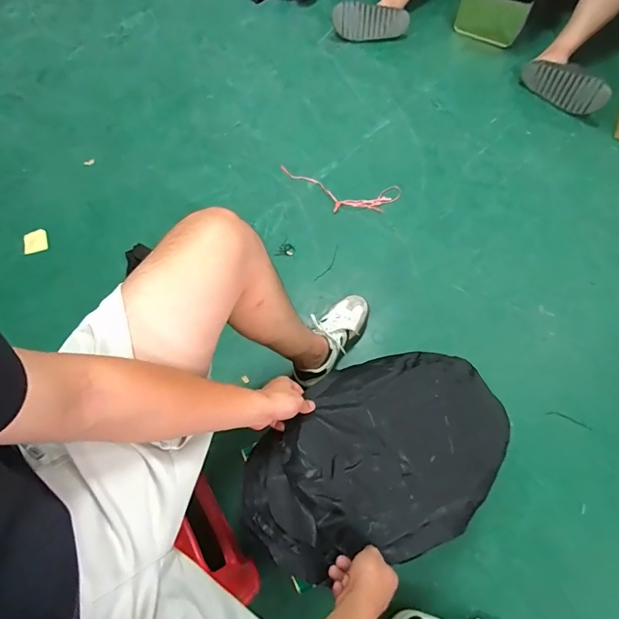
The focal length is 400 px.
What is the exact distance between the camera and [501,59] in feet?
4.874

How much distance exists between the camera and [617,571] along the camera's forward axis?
81.1 centimetres

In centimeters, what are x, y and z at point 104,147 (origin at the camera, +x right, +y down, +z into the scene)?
(-65.0, -51.1, 127.3)

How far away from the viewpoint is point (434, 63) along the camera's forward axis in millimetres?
1452

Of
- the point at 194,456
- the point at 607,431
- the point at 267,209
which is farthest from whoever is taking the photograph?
the point at 267,209

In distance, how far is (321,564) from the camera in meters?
0.591

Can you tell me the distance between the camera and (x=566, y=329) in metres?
1.021

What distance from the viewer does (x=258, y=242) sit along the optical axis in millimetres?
608

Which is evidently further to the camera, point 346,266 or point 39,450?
point 346,266

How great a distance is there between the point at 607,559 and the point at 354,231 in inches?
36.51

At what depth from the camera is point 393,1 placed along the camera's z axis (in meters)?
1.539

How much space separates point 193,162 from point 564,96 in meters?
1.219

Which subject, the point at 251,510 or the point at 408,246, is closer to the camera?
the point at 251,510

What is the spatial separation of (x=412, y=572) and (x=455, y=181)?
3.417ft

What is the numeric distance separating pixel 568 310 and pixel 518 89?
872mm

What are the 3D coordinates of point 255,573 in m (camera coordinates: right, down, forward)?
(-0.106, 0.514, 0.782)

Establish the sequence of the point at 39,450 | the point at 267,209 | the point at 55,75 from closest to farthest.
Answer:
the point at 39,450
the point at 267,209
the point at 55,75

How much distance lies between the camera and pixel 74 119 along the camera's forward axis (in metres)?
1.334

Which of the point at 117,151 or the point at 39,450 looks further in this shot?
the point at 117,151

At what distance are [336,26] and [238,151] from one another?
648 mm

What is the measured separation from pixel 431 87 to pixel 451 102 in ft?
0.295

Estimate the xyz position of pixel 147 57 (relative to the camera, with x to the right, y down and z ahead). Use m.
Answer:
(-0.584, -0.909, 1.448)

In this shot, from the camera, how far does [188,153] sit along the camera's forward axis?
1284 millimetres
